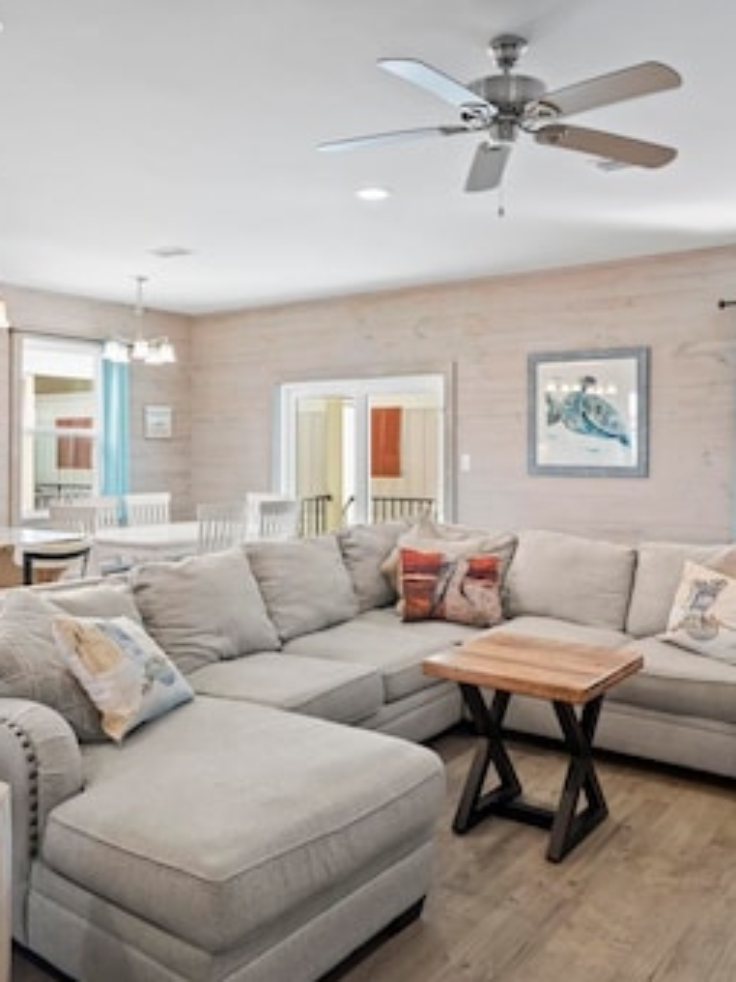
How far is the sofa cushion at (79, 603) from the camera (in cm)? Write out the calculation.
Edge pixels: (30, 590), (134, 599)
True size ≈ 36.2 cm
Size in pixels = √((134 − 30)² + (599 − 590)²) = 104 px
Focal length ≈ 880 px
Distance from the camera = focal length × true size ÷ size in pixels = 880 × 36.2 ÷ 104 = 306.3 cm
